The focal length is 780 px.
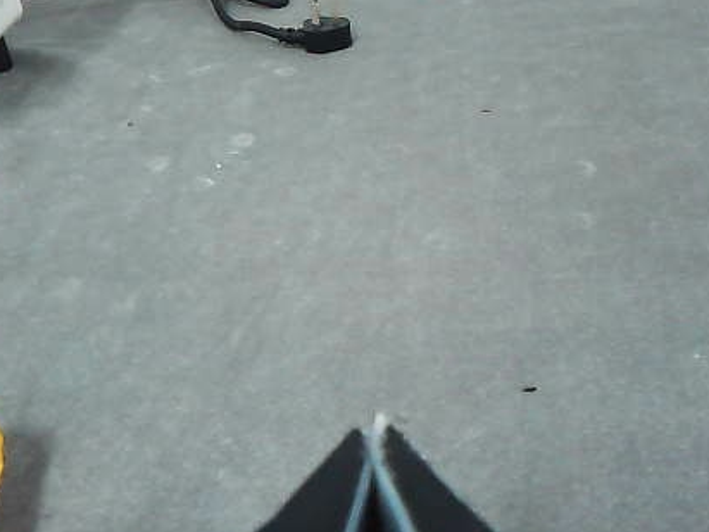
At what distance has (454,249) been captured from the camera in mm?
364

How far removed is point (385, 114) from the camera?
48.9 centimetres

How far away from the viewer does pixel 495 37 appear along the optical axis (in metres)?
0.583

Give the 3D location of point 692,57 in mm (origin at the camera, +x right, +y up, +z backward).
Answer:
(227, 140, -525)

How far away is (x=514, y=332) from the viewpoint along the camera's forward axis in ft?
1.027

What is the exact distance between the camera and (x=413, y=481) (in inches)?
4.14

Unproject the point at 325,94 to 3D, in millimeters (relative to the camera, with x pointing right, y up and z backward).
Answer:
(-19, 114, -521)

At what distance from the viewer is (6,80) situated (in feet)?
1.870

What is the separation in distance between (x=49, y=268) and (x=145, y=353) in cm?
8.7

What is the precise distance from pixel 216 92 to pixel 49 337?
25.1cm

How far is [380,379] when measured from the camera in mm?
297

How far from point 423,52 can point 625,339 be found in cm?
32.4

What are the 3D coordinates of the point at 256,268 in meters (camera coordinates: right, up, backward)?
(-0.046, -0.001, -0.362)

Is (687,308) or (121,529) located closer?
(121,529)

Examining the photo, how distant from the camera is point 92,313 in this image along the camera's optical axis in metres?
0.342

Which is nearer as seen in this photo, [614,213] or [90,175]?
[614,213]

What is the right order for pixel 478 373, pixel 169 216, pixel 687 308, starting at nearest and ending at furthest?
pixel 478 373, pixel 687 308, pixel 169 216

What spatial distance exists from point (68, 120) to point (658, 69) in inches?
15.09

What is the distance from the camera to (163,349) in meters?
0.320

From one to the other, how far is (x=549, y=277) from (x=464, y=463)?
11.3 centimetres

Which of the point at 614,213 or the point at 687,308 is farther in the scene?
the point at 614,213

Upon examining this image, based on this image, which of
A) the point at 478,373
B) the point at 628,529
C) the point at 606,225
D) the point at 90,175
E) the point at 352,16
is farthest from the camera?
the point at 352,16
